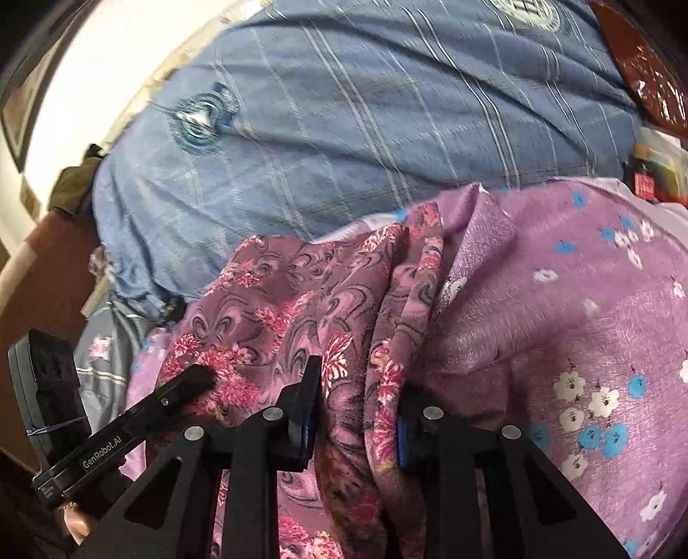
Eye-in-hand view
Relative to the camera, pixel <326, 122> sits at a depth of 29.3 centimetres.
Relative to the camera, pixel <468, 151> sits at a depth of 27.1 centimetres.
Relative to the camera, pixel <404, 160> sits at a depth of 29.7 centimetres.
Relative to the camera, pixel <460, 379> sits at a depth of 13.9 centimetres.
